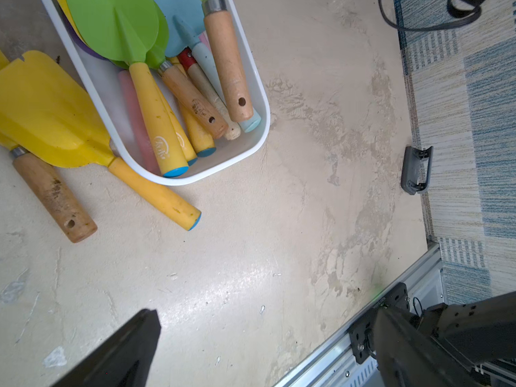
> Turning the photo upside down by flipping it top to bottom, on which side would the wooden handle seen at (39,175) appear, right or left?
Left
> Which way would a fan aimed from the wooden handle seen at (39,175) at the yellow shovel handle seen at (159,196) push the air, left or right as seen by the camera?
Right
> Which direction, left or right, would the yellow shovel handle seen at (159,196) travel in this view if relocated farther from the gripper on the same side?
Left
